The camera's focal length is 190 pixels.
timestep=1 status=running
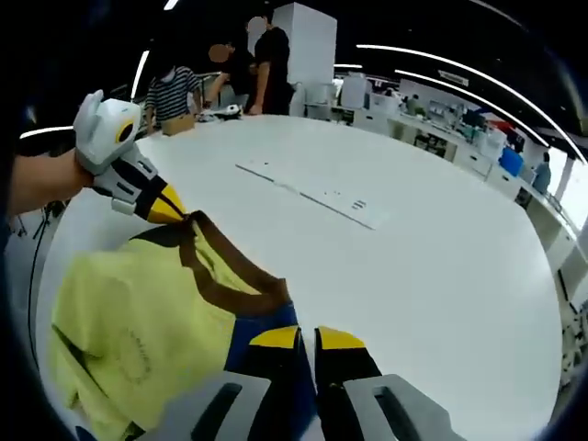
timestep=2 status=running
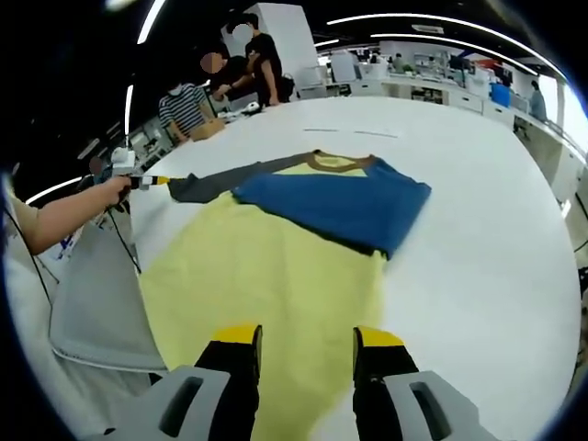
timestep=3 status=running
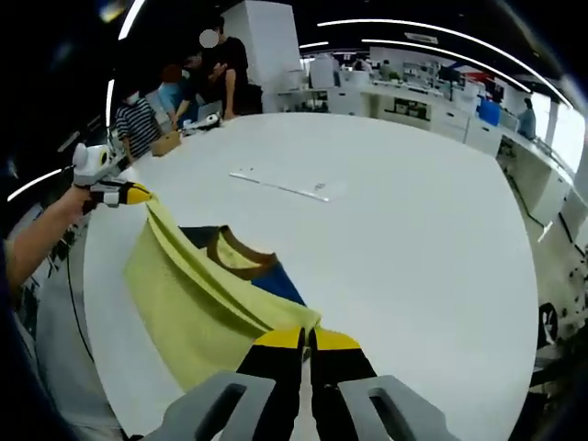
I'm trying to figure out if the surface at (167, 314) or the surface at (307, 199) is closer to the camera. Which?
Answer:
Of the surface at (167, 314) and the surface at (307, 199), the lower depth value goes to the surface at (167, 314).
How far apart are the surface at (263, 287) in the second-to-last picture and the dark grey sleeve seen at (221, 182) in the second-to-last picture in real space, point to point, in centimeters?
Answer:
Taking depth into account, the surface at (263, 287) in the second-to-last picture and the dark grey sleeve seen at (221, 182) in the second-to-last picture are 31.6 cm apart.
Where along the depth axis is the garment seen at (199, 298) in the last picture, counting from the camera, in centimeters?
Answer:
The camera's distance to the garment seen at (199, 298) in the last picture comes out to 21.2 cm.
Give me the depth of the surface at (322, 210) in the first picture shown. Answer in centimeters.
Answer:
The scene depth at the surface at (322, 210) in the first picture shown is 24.4 cm.
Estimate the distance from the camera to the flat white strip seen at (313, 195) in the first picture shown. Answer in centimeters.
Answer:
The flat white strip seen at (313, 195) in the first picture shown has a depth from the camera of 27.1 cm.
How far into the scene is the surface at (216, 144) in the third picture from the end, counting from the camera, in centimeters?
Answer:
The distance between the lens and the surface at (216, 144) in the third picture from the end is 49.1 cm.
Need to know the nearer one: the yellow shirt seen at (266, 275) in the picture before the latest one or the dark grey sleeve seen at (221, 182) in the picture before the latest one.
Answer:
Depth-wise, of the yellow shirt seen at (266, 275) in the picture before the latest one and the dark grey sleeve seen at (221, 182) in the picture before the latest one, the nearer is the yellow shirt.
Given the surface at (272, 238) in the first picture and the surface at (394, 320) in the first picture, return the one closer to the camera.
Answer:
Comparing how far the surface at (272, 238) in the first picture and the surface at (394, 320) in the first picture are from the camera, the nearer is the surface at (394, 320) in the first picture.
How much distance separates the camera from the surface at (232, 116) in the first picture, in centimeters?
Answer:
The camera is separated from the surface at (232, 116) in the first picture by 87.8 cm.
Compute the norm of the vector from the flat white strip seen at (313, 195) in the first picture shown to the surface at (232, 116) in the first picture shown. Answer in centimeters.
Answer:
The surface at (232, 116) in the first picture shown lies at a distance from the flat white strip seen at (313, 195) in the first picture shown of about 94.2 cm.
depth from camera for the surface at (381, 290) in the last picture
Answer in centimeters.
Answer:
The distance between the lens and the surface at (381, 290) in the last picture is 21.4 cm.
